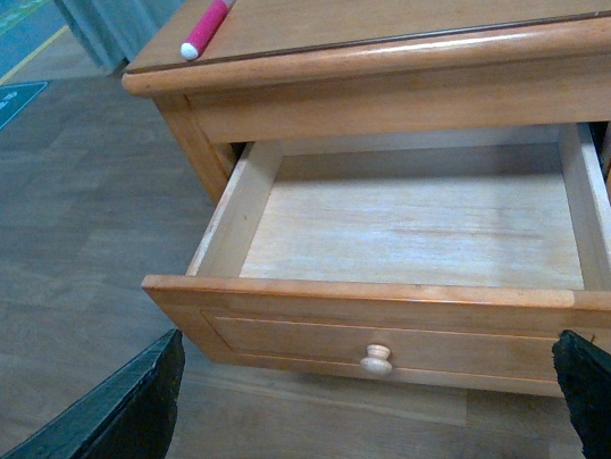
Question: depth of the drawer at (301,330)
Answer: 35.2 centimeters.

Question: In this picture, how far from the camera is the surface at (48,269)?
Answer: 105.4 centimeters.

Question: The surface at (599,11) is how far from the camera?
Answer: 29.7 centimeters.

Question: Okay, the surface at (448,85) versus the surface at (35,378): which one's closer to the camera?
Answer: The surface at (448,85).

Question: depth of the surface at (602,447)
Answer: 8.2 centimeters.

